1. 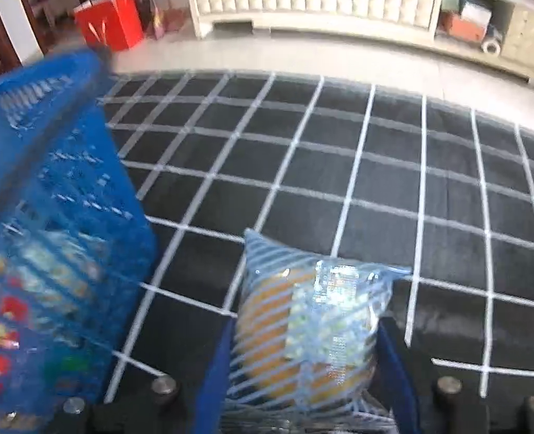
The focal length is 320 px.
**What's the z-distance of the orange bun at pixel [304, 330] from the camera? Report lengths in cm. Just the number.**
10.2

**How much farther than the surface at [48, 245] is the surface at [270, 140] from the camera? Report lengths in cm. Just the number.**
15.1

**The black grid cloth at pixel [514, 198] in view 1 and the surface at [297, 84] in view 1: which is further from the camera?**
surface at [297, 84] in view 1

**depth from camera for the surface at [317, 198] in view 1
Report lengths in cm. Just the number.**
21.3

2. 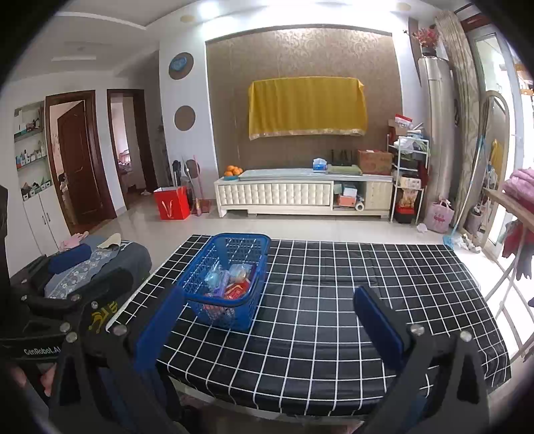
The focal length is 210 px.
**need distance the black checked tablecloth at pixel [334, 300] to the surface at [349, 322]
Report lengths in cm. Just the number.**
8.0

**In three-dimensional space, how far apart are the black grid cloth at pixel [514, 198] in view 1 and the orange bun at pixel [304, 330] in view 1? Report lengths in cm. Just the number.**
20.6

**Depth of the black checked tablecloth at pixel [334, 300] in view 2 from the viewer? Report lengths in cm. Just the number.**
49.0

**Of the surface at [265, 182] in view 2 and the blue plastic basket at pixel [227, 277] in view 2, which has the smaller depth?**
blue plastic basket at pixel [227, 277] in view 2

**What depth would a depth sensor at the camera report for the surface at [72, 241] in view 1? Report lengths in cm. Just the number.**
11.6

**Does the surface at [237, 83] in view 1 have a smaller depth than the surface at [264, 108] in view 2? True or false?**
true

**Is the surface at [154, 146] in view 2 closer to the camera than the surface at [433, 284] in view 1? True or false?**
false

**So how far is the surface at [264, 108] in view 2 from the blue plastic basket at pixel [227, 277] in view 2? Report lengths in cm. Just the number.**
180.0

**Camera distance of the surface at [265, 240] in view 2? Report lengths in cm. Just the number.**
56.1

